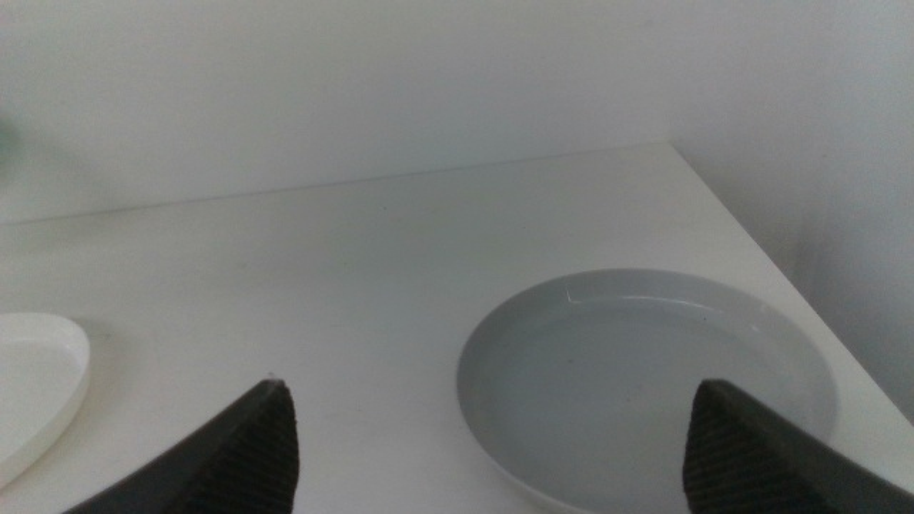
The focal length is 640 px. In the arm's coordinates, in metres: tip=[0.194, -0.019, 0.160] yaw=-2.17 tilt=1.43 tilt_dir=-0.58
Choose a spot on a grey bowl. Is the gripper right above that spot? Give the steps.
Grey bowl: pixel (650, 379)
Where the gripper would land: below the picture
Offset right in the picture ≈ 0.084 m
Offset up in the picture ≈ 0.195 m
Picture right, in the arm's axes = (cos(yaw), sin(yaw)) = (cos(-2.17), sin(-2.17)) = (-0.564, -0.826)
Picture up, in the arm's axes = (-sin(yaw), cos(yaw)) = (0.826, -0.564)
Move = offset right × picture right + offset up × picture up = 0.084 × (-0.564, -0.826) + 0.195 × (0.826, -0.564) = (0.114, -0.179) m
Goal = tip + move = (0.194, -0.019) + (0.114, -0.179) = (0.308, -0.198) m
Length of the move = √(0.114² + (-0.179)²) = 0.212 m
Lined up (within 0.02 m)? 0.212 ≥ 0.02, so no
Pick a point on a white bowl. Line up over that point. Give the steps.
White bowl: pixel (34, 386)
Where the gripper would land: below the picture
Offset right in the picture ≈ -0.288 m
Offset up in the picture ≈ 0.226 m
Picture right, in the arm's axes = (cos(yaw), sin(yaw)) = (cos(-2.17), sin(-2.17)) = (-0.564, -0.826)
Picture up, in the arm's axes = (-sin(yaw), cos(yaw)) = (0.826, -0.564)
Move = offset right × picture right + offset up × picture up = -0.288 × (-0.564, -0.826) + 0.226 × (0.826, -0.564) = (0.349, 0.110) m
Goal = tip + move = (0.194, -0.019) + (0.349, 0.110) = (0.543, 0.091) m
Length of the move = √(0.349² + 0.110²) = 0.366 m
Lined up to begin with (within 0.02 m)? 0.366 ≥ 0.02, so no
